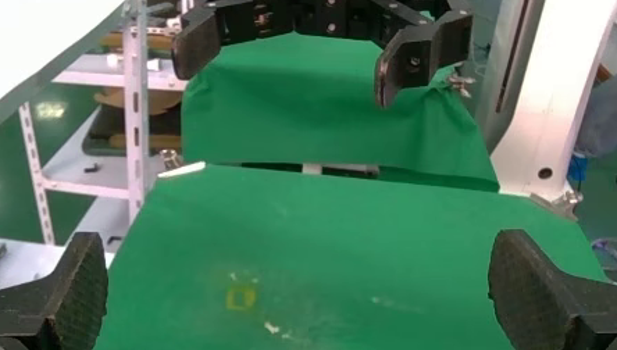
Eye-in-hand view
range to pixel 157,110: 1.682 meters
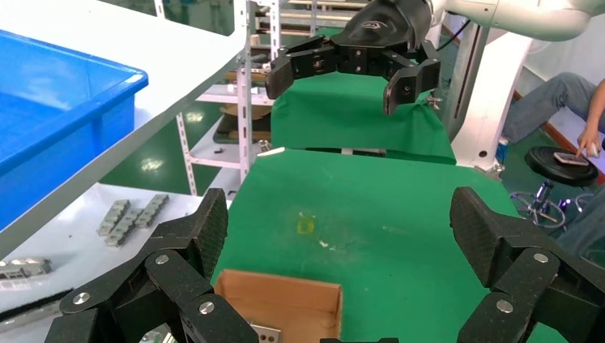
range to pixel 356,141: 1.440 meters
